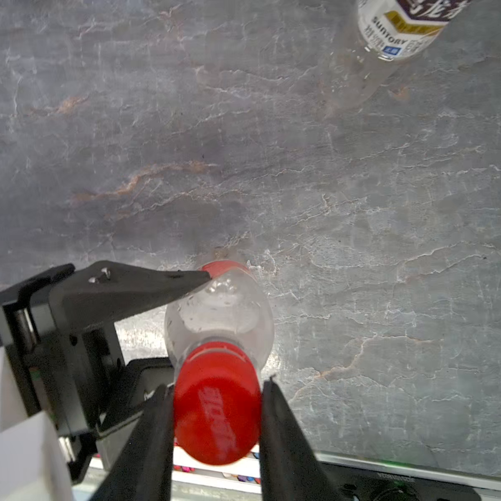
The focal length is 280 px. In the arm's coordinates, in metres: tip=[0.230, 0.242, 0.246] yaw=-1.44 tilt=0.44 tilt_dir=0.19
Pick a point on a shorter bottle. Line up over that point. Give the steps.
Shorter bottle: pixel (214, 364)
Going straight down, the gripper lands at: (214, 403)
Error right in the image ≈ 0.000 m
Error up in the image ≈ 0.015 m
Image right, in the arm's axes = (cos(yaw), sin(yaw)) = (cos(-1.44), sin(-1.44)) = (0.130, -0.991)
Image up, in the arm's axes = (-sin(yaw), cos(yaw)) = (0.991, 0.130)
Move = error right × image right + error up × image up = 0.000 × (0.130, -0.991) + 0.015 × (0.991, 0.130) = (0.015, 0.002) m
Target = tip + move = (0.230, 0.242) + (0.015, 0.002) = (0.245, 0.244) m
Length of the move = √(0.015² + 0.002²) = 0.015 m
Lined up already (within 0.02 m)? 0.015 < 0.02, so yes
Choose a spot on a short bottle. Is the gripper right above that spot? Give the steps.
Short bottle: pixel (390, 30)
Going straight down, the gripper lands at: (214, 403)
Error right in the image ≈ 0.117 m
Error up in the image ≈ 0.186 m
Image right, in the arm's axes = (cos(yaw), sin(yaw)) = (cos(-1.44), sin(-1.44)) = (0.130, -0.991)
Image up, in the arm's axes = (-sin(yaw), cos(yaw)) = (0.991, 0.130)
Move = error right × image right + error up × image up = 0.117 × (0.130, -0.991) + 0.186 × (0.991, 0.130) = (0.200, -0.092) m
Target = tip + move = (0.230, 0.242) + (0.200, -0.092) = (0.430, 0.150) m
Length of the move = √(0.200² + (-0.092)²) = 0.220 m
Lined up (within 0.02 m)? 0.220 ≥ 0.02, so no
